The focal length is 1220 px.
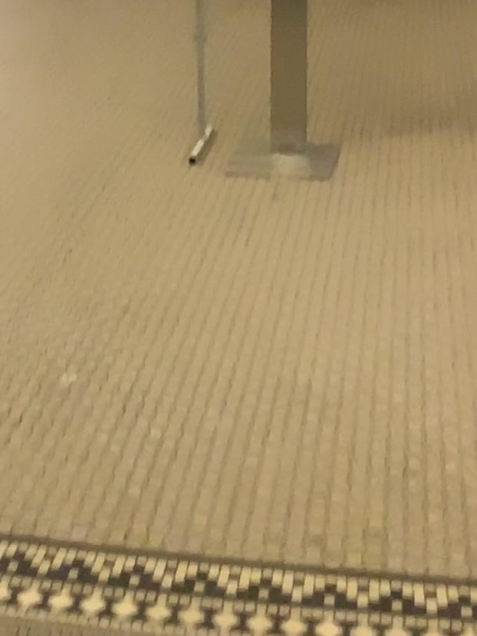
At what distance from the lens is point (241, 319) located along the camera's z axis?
347cm

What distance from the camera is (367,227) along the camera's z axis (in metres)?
4.11

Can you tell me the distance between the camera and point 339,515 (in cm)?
263

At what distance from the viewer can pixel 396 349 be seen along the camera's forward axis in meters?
3.32

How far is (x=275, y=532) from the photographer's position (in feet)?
8.43

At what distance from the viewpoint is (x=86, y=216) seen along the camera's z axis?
4149 mm

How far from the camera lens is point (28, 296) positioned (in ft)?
11.8

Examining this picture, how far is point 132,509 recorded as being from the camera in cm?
264

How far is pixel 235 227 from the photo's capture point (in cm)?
408
